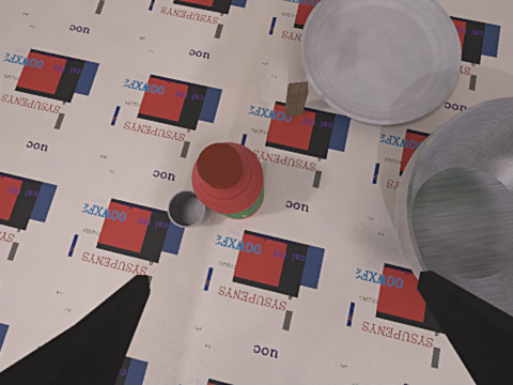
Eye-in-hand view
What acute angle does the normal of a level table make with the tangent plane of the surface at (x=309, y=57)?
59 deg

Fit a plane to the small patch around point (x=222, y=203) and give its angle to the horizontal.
59 deg

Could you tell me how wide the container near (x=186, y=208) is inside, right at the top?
3.5 centimeters

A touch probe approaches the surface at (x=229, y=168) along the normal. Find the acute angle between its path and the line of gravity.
0 deg

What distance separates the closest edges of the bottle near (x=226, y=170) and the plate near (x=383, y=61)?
11.3 centimeters

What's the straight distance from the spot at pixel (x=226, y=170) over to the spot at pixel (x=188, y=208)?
14.3 centimeters

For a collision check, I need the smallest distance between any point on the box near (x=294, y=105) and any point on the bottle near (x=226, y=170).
7.7 centimeters

